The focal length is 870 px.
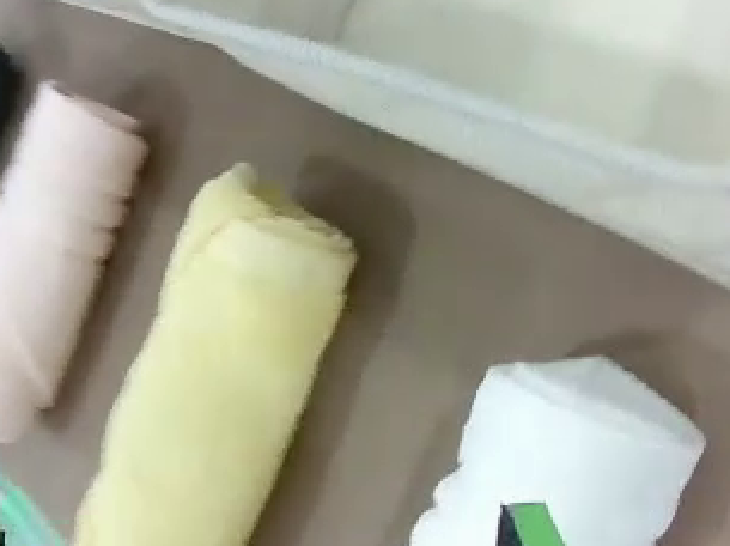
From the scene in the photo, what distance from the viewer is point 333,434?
15.96 inches

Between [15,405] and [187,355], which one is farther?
[15,405]

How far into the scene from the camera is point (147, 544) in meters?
0.37

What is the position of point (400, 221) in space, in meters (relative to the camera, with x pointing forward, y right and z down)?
(0.402, 0.017, -0.024)

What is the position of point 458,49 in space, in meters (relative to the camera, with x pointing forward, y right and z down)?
(0.391, 0.044, -0.104)

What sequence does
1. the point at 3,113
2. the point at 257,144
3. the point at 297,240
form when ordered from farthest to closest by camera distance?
the point at 3,113
the point at 257,144
the point at 297,240

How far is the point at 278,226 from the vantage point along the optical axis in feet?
1.19

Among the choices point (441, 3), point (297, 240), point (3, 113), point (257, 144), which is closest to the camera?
point (297, 240)

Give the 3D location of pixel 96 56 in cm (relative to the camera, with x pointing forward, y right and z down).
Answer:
(55.3, -17.9, -14.9)

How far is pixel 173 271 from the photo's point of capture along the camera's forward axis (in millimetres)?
379

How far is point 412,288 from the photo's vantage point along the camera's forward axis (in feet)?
1.29

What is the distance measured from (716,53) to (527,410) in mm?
167

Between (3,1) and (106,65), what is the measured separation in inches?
6.94

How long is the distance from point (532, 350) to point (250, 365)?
0.394 feet

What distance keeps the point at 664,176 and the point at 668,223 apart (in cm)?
6.0

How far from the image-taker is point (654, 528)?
10.80 inches

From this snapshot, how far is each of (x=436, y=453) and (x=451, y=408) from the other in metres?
0.02

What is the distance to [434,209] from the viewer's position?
1.286ft

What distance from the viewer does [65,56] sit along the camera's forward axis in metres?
0.57

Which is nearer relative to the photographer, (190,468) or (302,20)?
(190,468)

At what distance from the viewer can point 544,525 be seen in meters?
0.14

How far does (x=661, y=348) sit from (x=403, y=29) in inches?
7.67

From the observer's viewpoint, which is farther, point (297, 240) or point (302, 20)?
point (302, 20)
